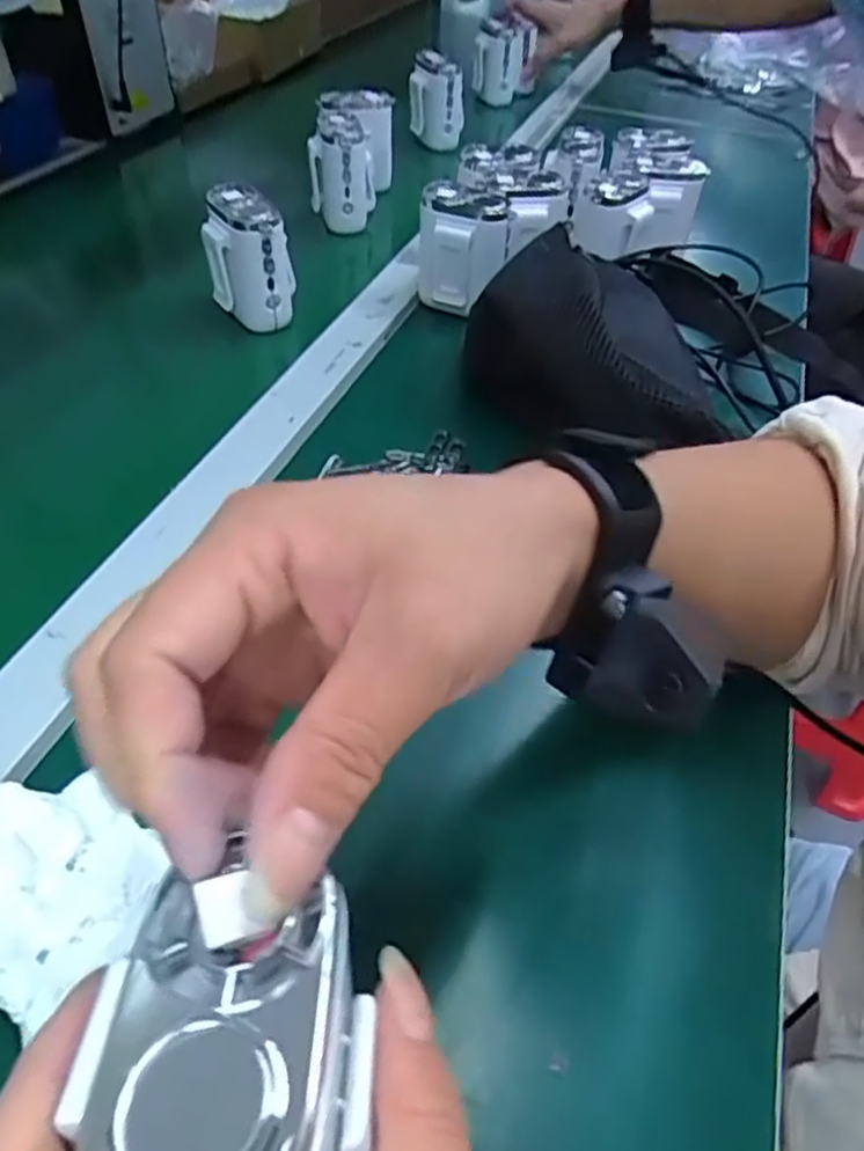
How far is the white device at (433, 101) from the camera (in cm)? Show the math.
Opposite edges: (433, 49), (436, 151)
Actual size ≈ 11.5 cm
Apparent size = √((436 − 433)² + (151 − 49)²) = 102 px
Focal length ≈ 760 px
Distance from the camera = focal length × actual size / apparent size = 760 × 11.5 / 102 = 85.7 cm
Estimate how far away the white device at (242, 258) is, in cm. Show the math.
Opposite edges: (232, 182), (262, 333)
Actual size ≈ 11.3 cm
Apparent size = √((262 − 232)² + (333 − 182)²) = 154 px
Distance from the camera = focal length × actual size / apparent size = 760 × 11.3 / 154 = 55.8 cm
